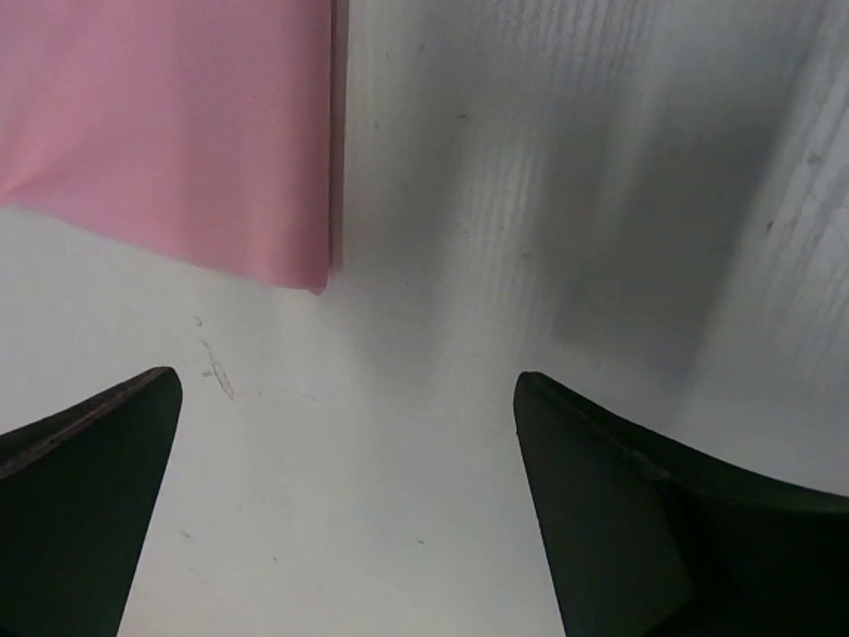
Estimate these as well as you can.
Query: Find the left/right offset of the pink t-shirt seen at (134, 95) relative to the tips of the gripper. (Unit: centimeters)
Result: Left: 6.7 cm.
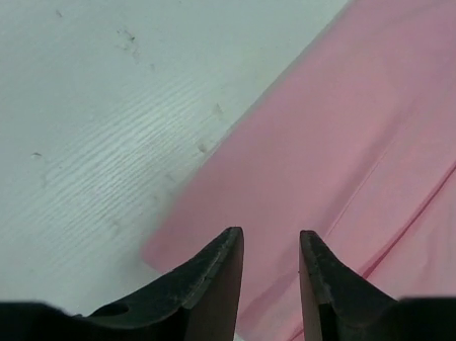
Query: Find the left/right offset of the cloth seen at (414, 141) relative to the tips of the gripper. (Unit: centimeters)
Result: Right: 11.0 cm.
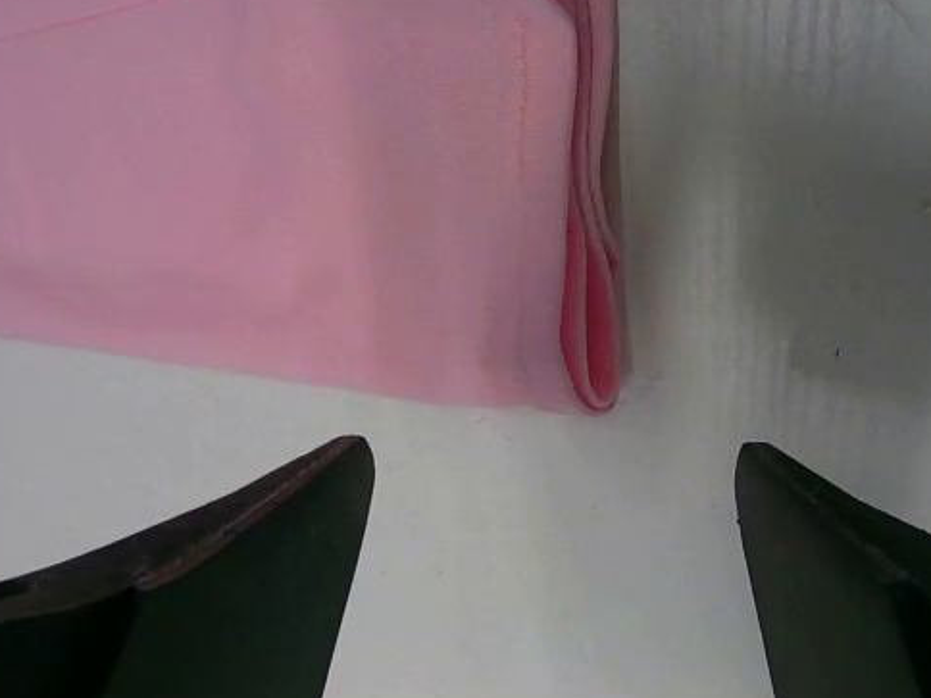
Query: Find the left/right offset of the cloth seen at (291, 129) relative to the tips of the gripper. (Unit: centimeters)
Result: Left: 7.0 cm.
